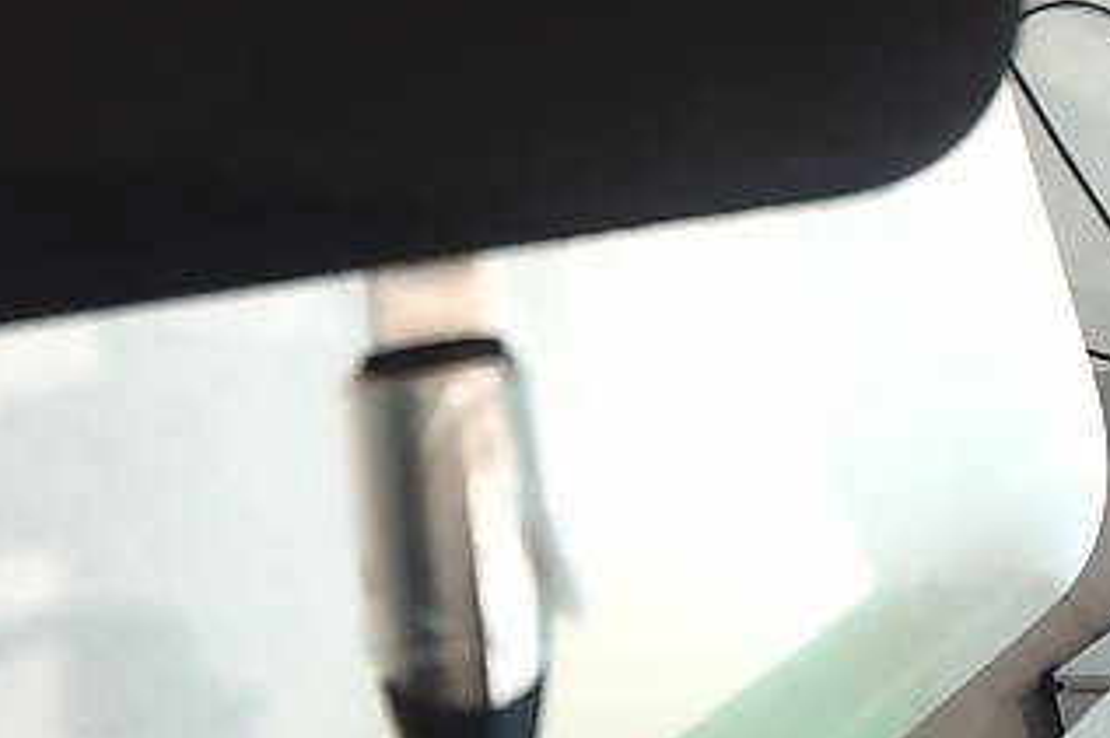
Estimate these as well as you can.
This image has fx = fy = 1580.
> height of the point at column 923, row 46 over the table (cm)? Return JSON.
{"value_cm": 19.6}
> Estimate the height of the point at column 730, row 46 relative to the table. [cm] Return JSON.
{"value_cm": 19.1}
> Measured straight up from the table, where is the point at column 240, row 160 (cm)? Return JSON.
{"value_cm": 18.5}
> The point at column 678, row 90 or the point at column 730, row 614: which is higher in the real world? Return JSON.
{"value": "point at column 678, row 90"}
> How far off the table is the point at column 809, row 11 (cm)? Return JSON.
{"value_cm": 19.3}
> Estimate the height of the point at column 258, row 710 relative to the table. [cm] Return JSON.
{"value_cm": 0.0}
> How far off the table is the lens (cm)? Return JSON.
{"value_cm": 24.8}
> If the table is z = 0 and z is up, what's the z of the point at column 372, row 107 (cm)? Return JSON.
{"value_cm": 18.6}
